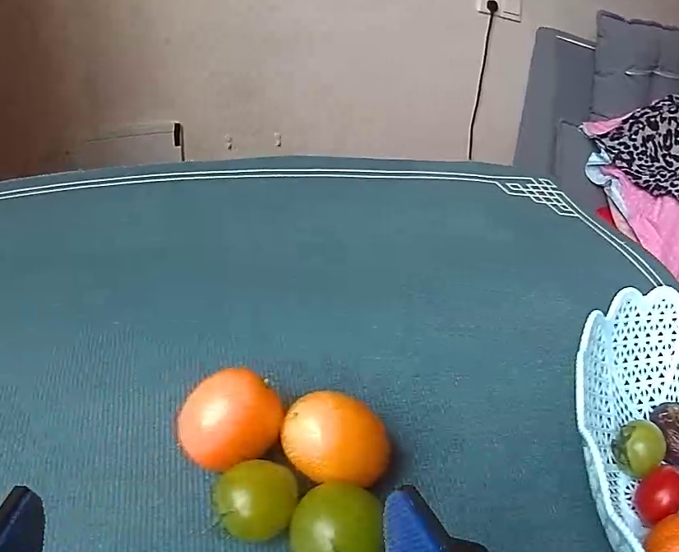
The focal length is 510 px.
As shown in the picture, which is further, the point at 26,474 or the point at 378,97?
the point at 378,97

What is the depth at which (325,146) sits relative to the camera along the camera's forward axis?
57.19 inches

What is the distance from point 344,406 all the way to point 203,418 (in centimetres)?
5.1

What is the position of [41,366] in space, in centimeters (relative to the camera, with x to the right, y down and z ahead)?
(-14.1, 4.1, 20.8)

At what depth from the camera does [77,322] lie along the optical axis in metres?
0.238

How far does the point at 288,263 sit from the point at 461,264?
122 mm

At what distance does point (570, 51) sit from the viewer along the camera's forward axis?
55.81 inches

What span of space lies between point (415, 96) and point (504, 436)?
54.67 inches

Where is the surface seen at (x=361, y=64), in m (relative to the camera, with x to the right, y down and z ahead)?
(0.089, -0.597, 1.354)

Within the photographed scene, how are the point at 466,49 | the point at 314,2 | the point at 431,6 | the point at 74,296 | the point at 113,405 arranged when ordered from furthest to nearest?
the point at 466,49, the point at 431,6, the point at 314,2, the point at 74,296, the point at 113,405

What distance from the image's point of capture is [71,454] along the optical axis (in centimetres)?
17.4

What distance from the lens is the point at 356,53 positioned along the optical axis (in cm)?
133.0

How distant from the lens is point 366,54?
1.342m

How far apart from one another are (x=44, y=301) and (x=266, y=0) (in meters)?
1.173

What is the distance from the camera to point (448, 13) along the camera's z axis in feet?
4.426

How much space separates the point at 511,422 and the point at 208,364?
153mm

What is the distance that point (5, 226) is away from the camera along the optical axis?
30.5 cm

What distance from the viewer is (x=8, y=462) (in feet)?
0.534

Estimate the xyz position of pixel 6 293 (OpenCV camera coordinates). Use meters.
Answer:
(-0.190, 0.004, 0.247)

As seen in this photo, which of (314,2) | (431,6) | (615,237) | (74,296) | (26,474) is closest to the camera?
(26,474)

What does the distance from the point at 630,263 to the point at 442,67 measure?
47.59 inches

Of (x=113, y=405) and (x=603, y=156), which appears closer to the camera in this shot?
(x=113, y=405)

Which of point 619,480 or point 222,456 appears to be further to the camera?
point 619,480
